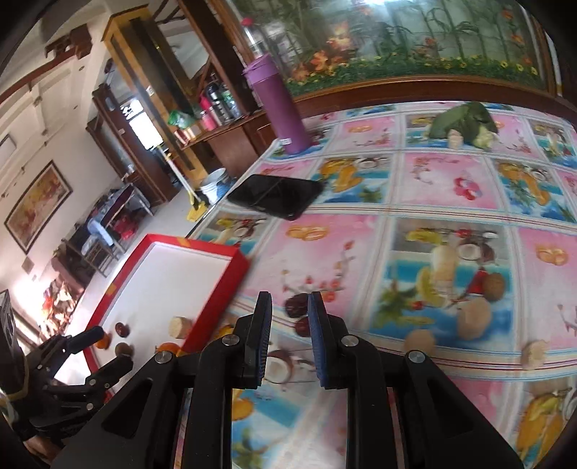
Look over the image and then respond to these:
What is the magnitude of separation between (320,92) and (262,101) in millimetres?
901

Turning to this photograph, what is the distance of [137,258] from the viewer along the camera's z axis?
1.161 feet

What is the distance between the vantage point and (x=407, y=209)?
8.55 inches

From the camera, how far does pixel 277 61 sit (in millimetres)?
1066

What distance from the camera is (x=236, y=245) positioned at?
303 millimetres

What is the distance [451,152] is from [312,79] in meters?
1.14

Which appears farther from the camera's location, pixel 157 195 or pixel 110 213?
pixel 157 195

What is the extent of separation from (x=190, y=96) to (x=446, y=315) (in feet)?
7.72

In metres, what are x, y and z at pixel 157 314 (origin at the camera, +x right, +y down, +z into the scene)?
(-0.174, 0.099, 0.250)

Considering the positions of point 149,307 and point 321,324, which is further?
point 149,307

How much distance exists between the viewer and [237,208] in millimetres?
371

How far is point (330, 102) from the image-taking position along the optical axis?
1060mm

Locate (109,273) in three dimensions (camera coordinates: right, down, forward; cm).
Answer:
(-269.3, 49.1, 255.7)

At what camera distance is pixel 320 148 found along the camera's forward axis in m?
0.41

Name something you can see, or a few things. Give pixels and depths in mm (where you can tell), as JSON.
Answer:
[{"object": "brown nut-like ball", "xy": [493, 286]}, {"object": "flowered pink tablecloth", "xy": [451, 187], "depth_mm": 207}]

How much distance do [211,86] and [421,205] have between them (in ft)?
6.07

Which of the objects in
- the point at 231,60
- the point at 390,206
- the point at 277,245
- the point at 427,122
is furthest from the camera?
the point at 231,60

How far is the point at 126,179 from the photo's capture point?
3.52 meters
